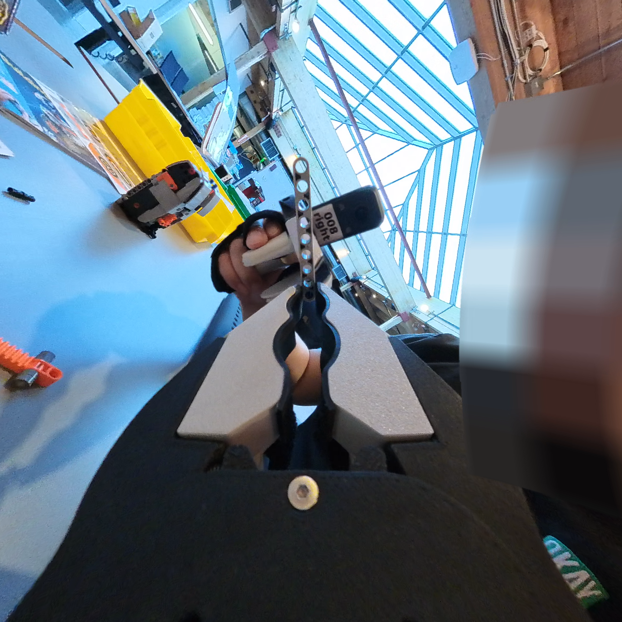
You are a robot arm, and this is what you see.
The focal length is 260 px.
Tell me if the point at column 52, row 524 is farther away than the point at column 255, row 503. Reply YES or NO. YES
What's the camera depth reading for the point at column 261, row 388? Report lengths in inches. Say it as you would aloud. three inches
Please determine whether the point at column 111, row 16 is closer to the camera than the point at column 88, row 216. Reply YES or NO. NO
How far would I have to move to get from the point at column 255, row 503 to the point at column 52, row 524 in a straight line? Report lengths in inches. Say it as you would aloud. six inches
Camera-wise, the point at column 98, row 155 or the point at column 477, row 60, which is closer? the point at column 98, row 155
